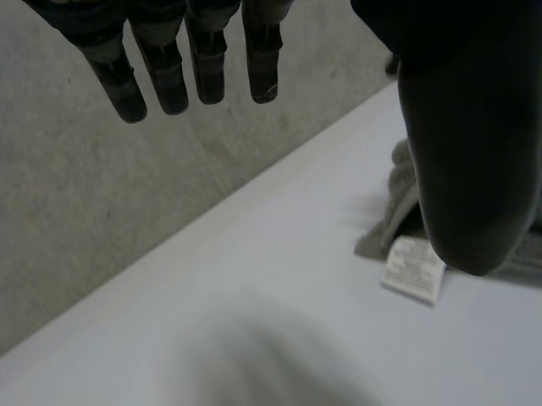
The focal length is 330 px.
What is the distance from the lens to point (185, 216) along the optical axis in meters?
0.661

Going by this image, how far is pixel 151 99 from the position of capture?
611mm

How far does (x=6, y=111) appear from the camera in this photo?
0.502 meters

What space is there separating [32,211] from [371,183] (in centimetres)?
52.5

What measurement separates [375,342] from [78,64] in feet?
1.982

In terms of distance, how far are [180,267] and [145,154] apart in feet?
0.801

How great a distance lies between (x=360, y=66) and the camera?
0.893 metres

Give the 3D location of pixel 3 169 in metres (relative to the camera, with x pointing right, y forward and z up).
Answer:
(-0.411, 0.505, 0.056)

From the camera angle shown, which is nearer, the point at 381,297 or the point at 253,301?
the point at 381,297

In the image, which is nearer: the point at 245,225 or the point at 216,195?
the point at 245,225

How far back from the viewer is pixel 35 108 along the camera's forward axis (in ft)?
1.708

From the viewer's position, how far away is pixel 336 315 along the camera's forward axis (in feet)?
0.910

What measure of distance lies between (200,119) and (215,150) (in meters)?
0.069

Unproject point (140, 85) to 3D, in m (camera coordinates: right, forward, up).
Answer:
(-0.240, 0.602, 0.219)

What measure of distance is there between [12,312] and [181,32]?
1.860 feet

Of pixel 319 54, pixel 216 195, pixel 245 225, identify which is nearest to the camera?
pixel 245 225

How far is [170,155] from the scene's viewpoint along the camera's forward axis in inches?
25.15

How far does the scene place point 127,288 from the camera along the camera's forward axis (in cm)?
51.8

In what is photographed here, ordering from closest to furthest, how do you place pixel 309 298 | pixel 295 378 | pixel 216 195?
pixel 295 378, pixel 309 298, pixel 216 195

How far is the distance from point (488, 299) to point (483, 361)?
0.050 metres

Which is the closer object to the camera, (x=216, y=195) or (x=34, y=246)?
(x=34, y=246)

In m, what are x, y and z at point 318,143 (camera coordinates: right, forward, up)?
(0.102, 0.736, 0.138)

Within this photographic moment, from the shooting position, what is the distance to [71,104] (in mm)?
546
